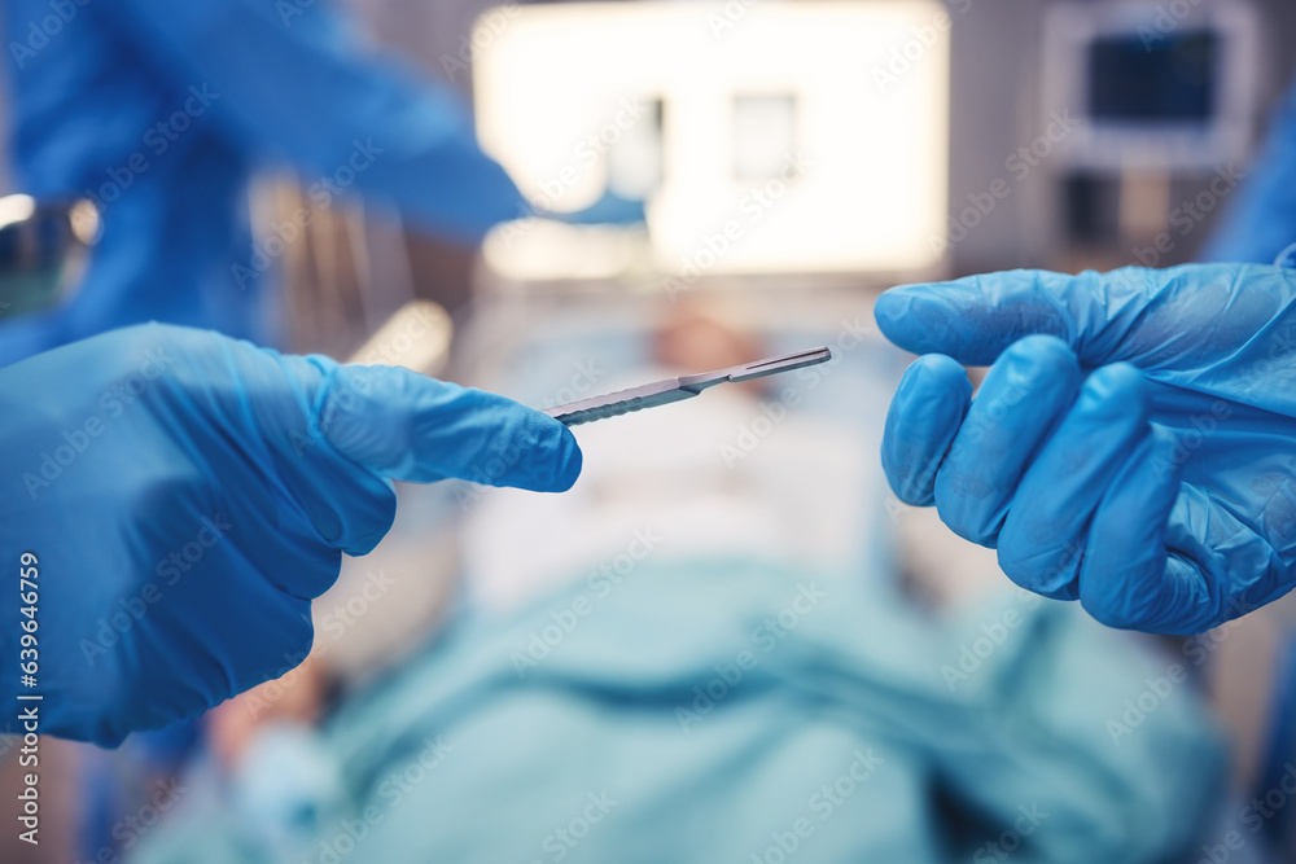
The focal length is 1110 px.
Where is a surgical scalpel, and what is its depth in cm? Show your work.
Position in the image: (679, 387)
Edges: (550, 416), (830, 351)
Span in pixels = sqrt((830 - 550)^2 + (416 - 351)^2) = 287 px
Physical span ≈ 7.0 cm
Depth = focal length * physical span / span in pixels = 1110 * 7.0 / 287 = 27.1 cm
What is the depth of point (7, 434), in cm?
25.8
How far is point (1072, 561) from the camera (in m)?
0.268
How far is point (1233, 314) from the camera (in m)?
0.276
